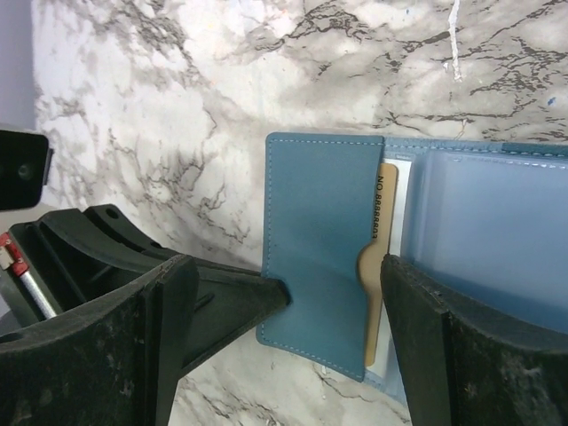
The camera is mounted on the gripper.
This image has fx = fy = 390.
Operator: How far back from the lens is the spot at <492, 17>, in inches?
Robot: 4.6 inches.
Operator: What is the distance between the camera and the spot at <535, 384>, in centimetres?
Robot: 5.1 centimetres.
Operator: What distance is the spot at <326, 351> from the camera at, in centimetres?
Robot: 17.7 centimetres.
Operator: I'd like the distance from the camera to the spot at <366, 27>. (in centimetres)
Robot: 14.9 centimetres.
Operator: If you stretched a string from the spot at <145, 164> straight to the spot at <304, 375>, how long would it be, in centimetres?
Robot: 19.4 centimetres.
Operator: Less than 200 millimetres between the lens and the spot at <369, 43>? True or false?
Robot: True.
